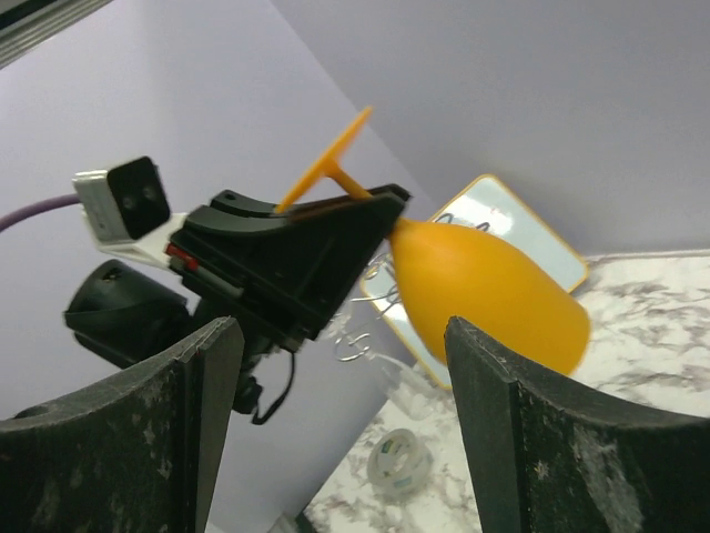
nearer to lens (point [353, 314] / point [528, 148]): point [528, 148]
nearer to lens (point [159, 94] / point [692, 293]): point [692, 293]
nearer to lens (point [166, 212] / point [622, 261]): point [166, 212]
point [44, 229] depth from viewpoint: 28 inches
